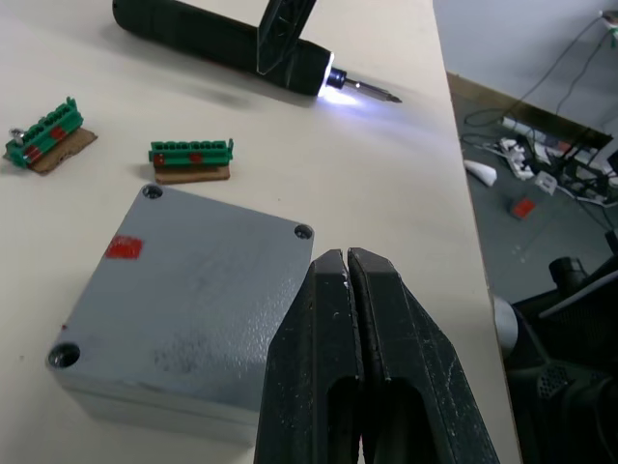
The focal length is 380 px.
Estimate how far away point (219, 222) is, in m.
0.15
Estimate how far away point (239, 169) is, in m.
0.25
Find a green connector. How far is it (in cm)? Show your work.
Position in the image: (166, 154)
Opposite edges: (149, 155), (232, 152)
Apparent size = sqrt((232 - 149)^2 + (155 - 152)^2) = 83 px
True size ≈ 4.8 cm
Depth = focal length * true size / apparent size = 380 * 4.8 / 83 = 22.0 cm
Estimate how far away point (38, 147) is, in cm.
20.4
